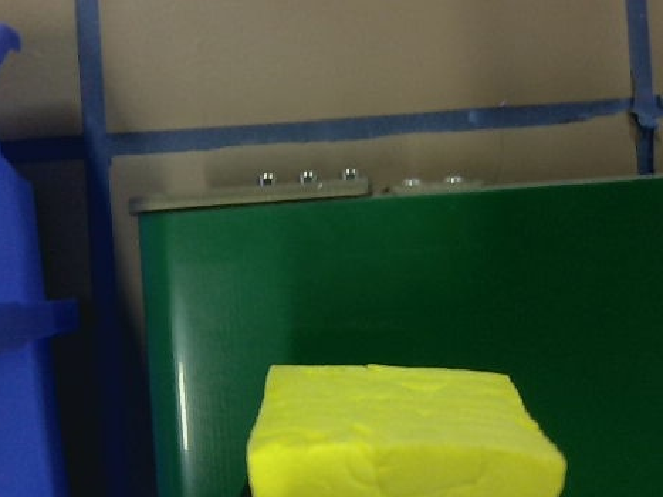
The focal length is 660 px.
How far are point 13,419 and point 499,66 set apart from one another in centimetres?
24.0

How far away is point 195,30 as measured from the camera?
28.8 cm

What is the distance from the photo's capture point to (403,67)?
289mm

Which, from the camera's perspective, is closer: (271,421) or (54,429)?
(271,421)

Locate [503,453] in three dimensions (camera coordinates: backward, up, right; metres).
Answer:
(-0.120, -0.038, 0.031)

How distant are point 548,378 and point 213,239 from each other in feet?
0.395

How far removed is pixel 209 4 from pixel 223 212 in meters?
0.119

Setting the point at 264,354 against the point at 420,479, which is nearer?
the point at 420,479

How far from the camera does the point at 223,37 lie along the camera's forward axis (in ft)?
0.944

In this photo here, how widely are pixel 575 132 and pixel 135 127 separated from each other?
19.3 cm

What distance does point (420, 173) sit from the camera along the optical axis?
288 mm

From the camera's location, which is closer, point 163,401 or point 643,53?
point 163,401

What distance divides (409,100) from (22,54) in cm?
16.9

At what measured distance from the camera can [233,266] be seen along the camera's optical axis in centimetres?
21.7

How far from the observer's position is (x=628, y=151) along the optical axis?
0.290 meters

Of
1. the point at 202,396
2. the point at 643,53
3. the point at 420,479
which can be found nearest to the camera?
the point at 420,479

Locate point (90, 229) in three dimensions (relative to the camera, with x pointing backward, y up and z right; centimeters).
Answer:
(-28.5, 0.8, -10.4)

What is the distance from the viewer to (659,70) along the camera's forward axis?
291mm

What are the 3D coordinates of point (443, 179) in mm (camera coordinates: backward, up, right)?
(-288, 30, 49)

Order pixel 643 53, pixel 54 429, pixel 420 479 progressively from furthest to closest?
1. pixel 643 53
2. pixel 54 429
3. pixel 420 479

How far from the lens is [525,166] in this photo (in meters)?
0.289

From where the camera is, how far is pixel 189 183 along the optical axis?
286 mm

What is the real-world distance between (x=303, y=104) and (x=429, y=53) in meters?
0.060
